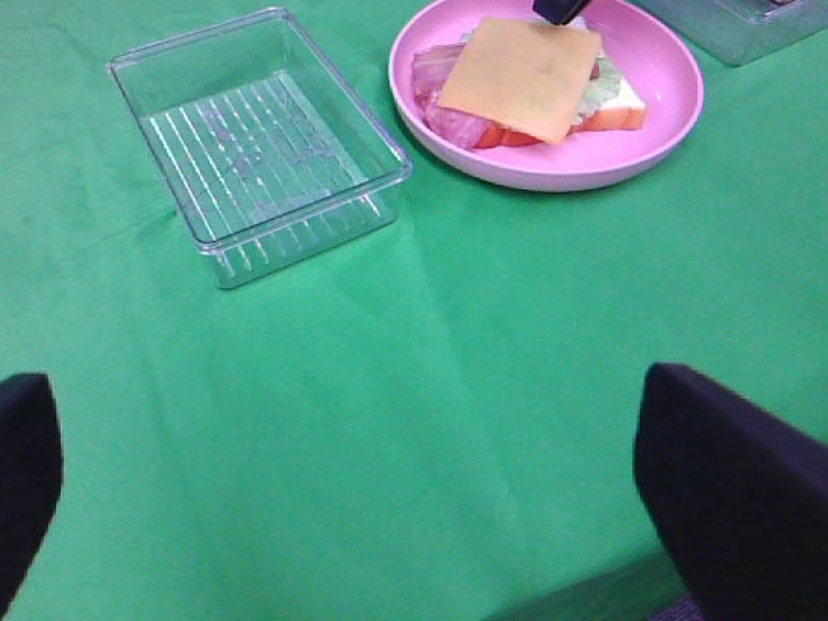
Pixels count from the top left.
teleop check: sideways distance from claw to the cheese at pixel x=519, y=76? Right: 12.3 centimetres.
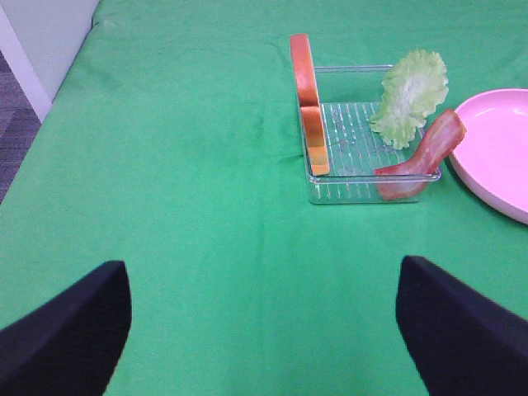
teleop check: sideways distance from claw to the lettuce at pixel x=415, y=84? Right: 18.0 centimetres.
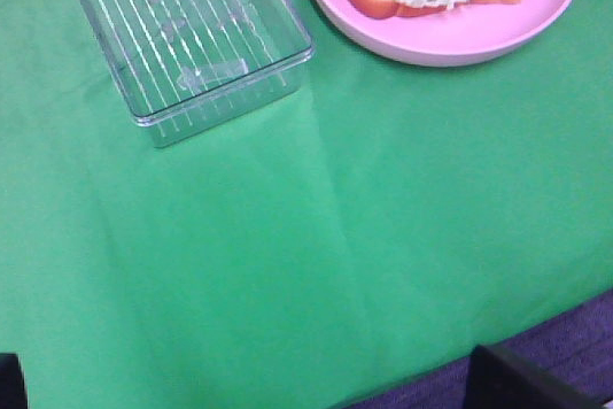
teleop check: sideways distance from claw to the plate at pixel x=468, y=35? Right: 17.6 centimetres.
